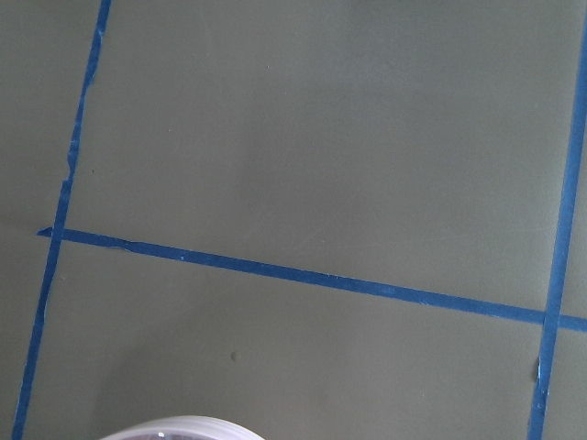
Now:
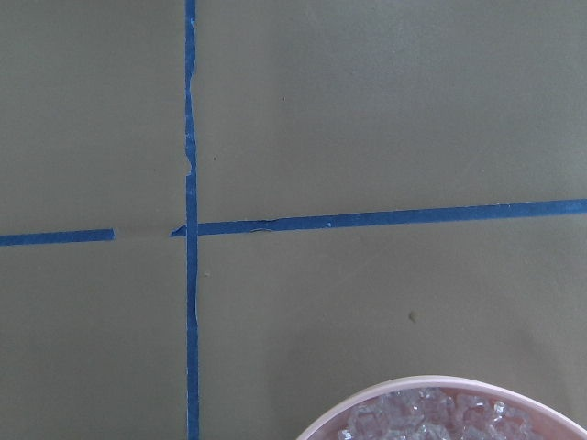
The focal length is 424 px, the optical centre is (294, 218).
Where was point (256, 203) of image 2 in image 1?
[121, 222]
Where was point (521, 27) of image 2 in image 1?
[387, 122]
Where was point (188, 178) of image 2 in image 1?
[64, 183]
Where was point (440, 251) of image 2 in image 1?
[271, 304]
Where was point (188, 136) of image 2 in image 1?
[73, 142]
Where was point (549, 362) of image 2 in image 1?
[336, 419]
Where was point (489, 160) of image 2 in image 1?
[330, 234]
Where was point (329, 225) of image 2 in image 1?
[182, 259]
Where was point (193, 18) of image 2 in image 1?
[102, 29]
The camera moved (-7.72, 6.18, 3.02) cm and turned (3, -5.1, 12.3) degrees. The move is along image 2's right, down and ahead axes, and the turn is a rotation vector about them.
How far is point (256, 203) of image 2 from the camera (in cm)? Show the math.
In image 1: (121, 222)
Lens distortion: small
Corrected for the turn = (121, 222) rotated by (-3, 5.1, -12.3) degrees = (170, 275)
Disparity in x = 170 - 256 = -86 px
Pixels from centre = 170 - 294 = -124 px
Depth = (focal length * move right - pixels from centre * move ahead) / disparity = (424 * (-7.72) - (-124) * 3.02) / (-86) = (-3273.28 - (-374.48)) / (-86) = -2898.8 / (-86) = 33.7 cm
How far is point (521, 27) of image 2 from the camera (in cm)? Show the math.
In image 1: (387, 122)
Lens distortion: small
Corrected for the turn = (387, 122) rotated by (-3, 5.1, -12.3) degrees = (405, 121)
Disparity in x = 405 - 521 = -116 px
Pixels from centre = 405 - 294 = 111 px
Depth = (focal length * move right - pixels from centre * move ahead) / disparity = (424 * (-7.72) - 111 * 3.02) / (-116) = (-3273.28 - 335.22) / (-116) = -3608.5 / (-116) = 31.1 cm
